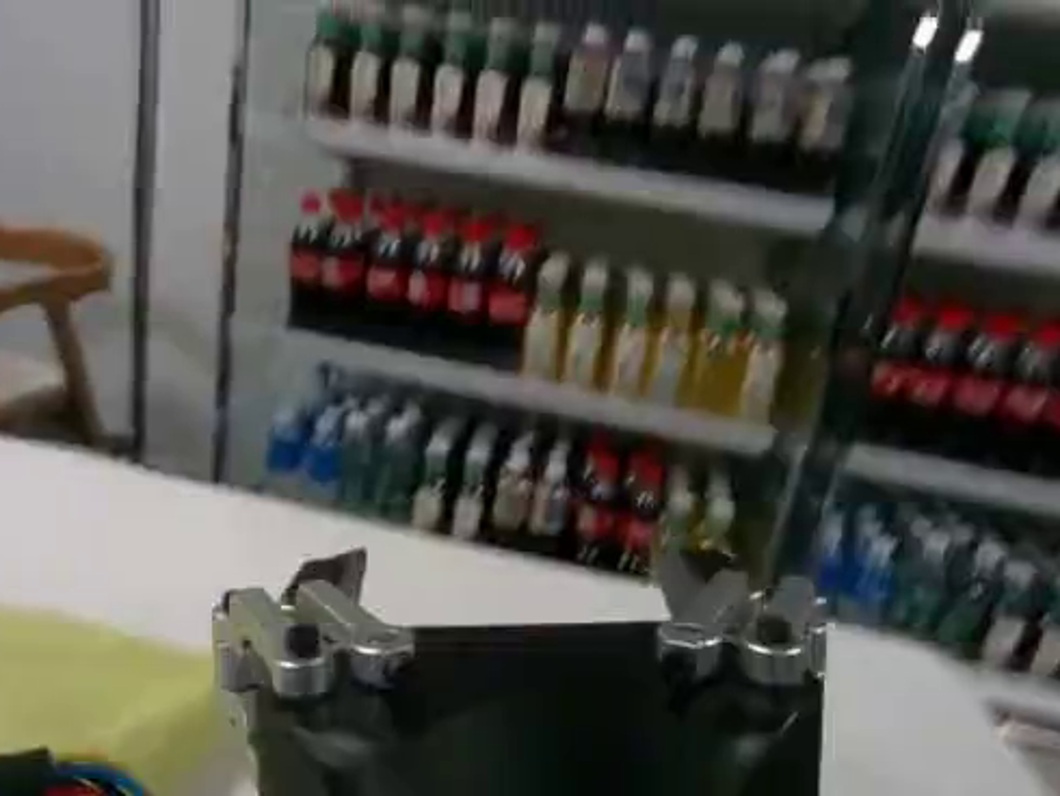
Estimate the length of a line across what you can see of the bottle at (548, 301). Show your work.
Real size ≈ 20.8 cm
Edge pixels: (540, 376), (554, 254)
Size in the image = sqrt((554 - 540)^2 + (376 - 254)^2) = 123 px
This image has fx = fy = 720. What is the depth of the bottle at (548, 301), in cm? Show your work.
Depth = focal length * real size / size in the image = 720 * 20.8 / 123 = 121.8 cm
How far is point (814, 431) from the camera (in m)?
1.065
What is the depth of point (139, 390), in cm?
200.6
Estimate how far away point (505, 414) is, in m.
1.471
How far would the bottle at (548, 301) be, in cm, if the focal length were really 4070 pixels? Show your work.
Depth = focal length * real size / size in the image = 4070 * 20.8 / 123 = 688.3 cm
